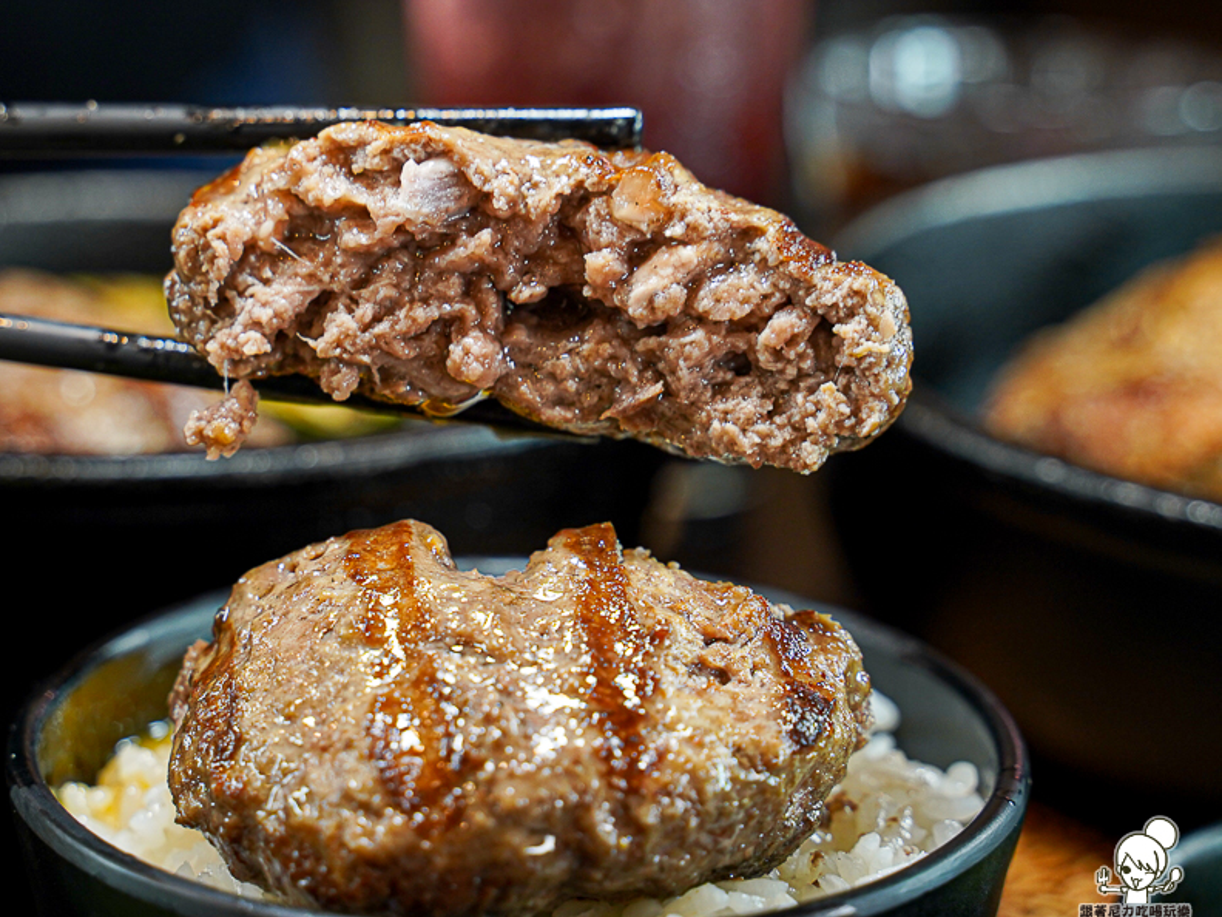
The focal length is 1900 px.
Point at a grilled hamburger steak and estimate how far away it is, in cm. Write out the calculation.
Pixel: (537, 295)
Endpoints: (173, 233), (908, 351)
Size in pixels = sqrt((908 - 173)^2 + (351 - 233)^2) = 744 px
Physical size ≈ 8.7 cm
Distance from the camera = focal length * physical size / size in pixels = 1900 * 8.7 / 744 = 22.2 cm
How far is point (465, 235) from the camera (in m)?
0.22
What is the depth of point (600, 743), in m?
0.20
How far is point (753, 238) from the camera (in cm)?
21.8
